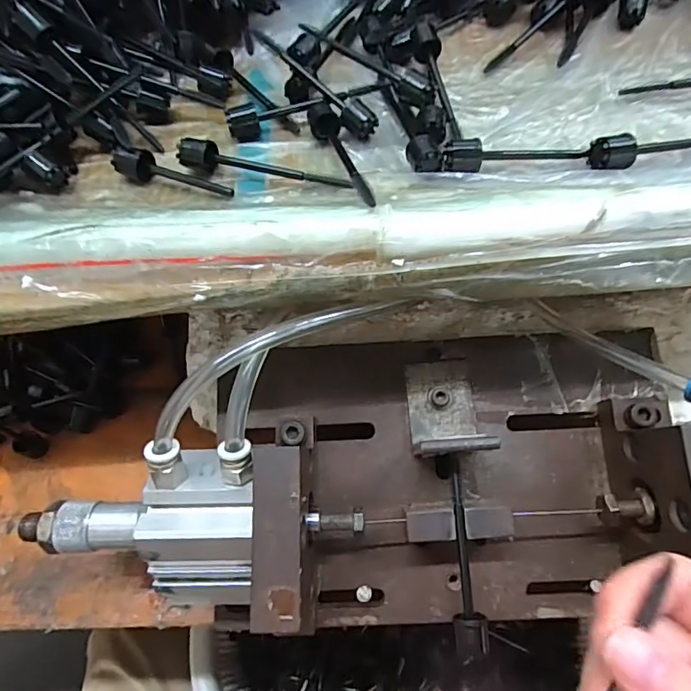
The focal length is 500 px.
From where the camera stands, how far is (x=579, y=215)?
204 millimetres

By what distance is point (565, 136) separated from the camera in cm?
24.8

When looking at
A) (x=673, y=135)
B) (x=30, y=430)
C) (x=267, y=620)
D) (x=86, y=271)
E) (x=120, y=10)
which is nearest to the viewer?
(x=267, y=620)

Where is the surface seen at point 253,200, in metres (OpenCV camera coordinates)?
(-0.043, -0.068, 0.233)

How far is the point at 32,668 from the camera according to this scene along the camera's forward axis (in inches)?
38.78

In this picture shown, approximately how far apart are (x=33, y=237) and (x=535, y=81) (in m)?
0.260

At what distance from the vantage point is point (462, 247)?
205 millimetres

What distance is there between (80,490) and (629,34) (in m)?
0.437

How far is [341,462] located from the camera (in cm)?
27.3

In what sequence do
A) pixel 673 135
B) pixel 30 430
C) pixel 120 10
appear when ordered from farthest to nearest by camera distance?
pixel 30 430 > pixel 120 10 > pixel 673 135

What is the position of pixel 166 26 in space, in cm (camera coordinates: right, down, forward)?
(-10.1, -18.1, 28.2)

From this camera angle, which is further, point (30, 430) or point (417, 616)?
point (30, 430)

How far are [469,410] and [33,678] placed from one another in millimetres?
1164

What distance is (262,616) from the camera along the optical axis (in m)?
0.192

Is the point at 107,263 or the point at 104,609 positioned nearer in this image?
the point at 107,263

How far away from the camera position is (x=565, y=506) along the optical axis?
26.2 centimetres

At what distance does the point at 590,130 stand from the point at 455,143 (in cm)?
7.5

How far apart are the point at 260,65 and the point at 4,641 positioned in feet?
3.850

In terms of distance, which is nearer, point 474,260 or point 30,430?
point 474,260

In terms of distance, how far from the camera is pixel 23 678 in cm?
97.3

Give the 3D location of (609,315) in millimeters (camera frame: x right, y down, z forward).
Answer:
(159, -18, 300)

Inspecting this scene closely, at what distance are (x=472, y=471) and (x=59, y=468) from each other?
260 mm

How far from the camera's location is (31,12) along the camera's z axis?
240 mm
